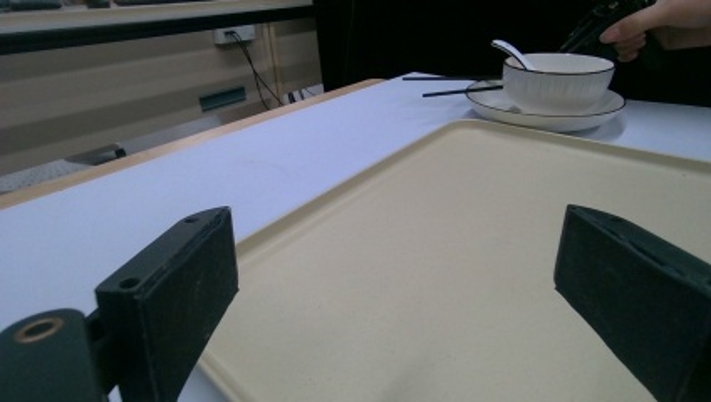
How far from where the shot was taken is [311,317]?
20.1 centimetres

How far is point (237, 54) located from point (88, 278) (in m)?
1.396

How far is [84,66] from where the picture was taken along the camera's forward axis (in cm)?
113.7

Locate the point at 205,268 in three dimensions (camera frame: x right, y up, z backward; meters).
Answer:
(-0.033, -0.015, -0.079)

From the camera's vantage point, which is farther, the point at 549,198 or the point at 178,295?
the point at 549,198

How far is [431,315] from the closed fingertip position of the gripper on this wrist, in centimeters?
10.6

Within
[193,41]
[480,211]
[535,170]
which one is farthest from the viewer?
[193,41]

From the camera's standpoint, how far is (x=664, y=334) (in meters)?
0.064

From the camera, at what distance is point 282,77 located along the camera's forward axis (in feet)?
5.272

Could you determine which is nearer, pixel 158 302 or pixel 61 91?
pixel 158 302

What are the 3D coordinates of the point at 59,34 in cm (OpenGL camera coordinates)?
(-71.6, 40.4, -87.4)

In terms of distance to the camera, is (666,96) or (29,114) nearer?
(666,96)

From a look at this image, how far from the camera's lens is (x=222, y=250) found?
8.7 cm

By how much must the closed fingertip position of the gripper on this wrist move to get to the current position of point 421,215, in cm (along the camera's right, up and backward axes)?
(4.2, -0.3, -17.0)

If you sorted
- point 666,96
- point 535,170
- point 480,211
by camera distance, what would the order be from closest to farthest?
point 480,211, point 535,170, point 666,96

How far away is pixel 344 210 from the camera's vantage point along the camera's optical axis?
0.966 ft

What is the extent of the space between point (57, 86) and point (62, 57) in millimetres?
88

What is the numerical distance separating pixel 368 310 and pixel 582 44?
46.9 cm

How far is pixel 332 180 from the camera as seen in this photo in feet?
1.124

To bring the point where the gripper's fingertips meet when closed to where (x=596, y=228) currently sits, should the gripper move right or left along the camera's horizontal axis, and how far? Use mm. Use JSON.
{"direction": "right", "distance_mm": 43}

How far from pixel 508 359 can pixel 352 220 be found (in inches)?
5.72

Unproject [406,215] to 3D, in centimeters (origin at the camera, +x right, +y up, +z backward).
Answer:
(3.9, -1.1, -28.4)

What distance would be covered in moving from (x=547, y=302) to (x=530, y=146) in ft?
0.747

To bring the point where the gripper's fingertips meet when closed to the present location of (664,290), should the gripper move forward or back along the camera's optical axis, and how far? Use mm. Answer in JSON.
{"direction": "back", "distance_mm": 50}

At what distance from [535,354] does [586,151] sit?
266 mm

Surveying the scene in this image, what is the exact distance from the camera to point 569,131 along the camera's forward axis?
15.66 inches

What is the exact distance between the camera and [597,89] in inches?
14.94
